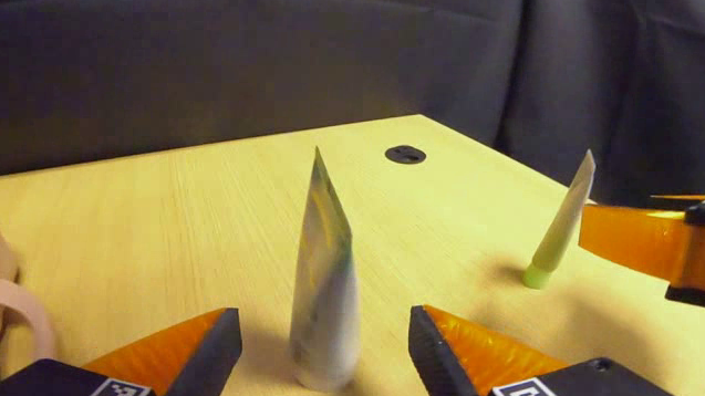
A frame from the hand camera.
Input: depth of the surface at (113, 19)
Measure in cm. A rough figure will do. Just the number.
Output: 27
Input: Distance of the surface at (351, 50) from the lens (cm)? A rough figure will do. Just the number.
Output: 46
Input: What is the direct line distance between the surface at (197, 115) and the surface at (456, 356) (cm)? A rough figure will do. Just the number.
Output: 41
